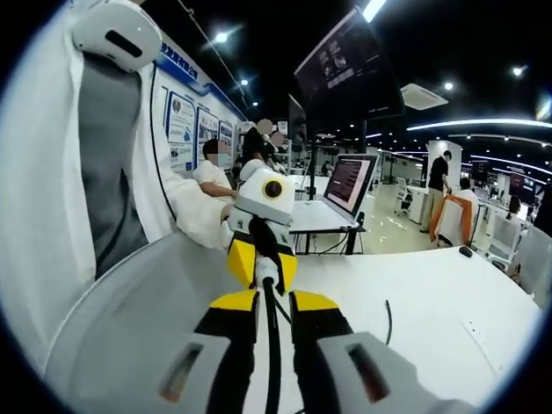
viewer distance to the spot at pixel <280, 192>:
24 centimeters
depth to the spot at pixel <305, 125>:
155 centimeters
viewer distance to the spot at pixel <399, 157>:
426 centimeters
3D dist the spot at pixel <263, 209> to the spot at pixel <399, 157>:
551 centimeters
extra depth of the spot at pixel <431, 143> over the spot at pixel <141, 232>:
343 centimeters
